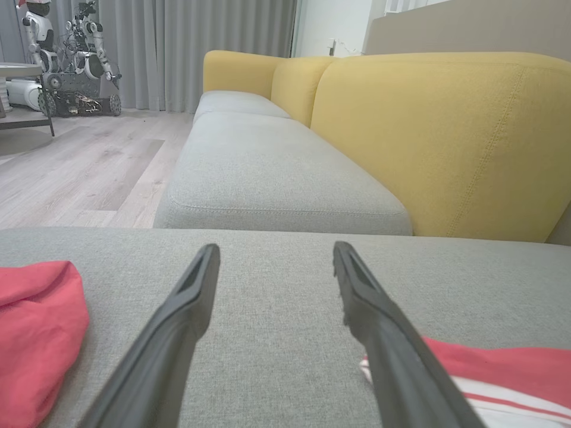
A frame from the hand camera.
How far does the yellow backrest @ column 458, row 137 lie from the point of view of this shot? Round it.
24 inches

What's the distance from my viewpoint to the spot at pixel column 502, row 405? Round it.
7 inches

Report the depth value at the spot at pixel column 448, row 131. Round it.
25 inches

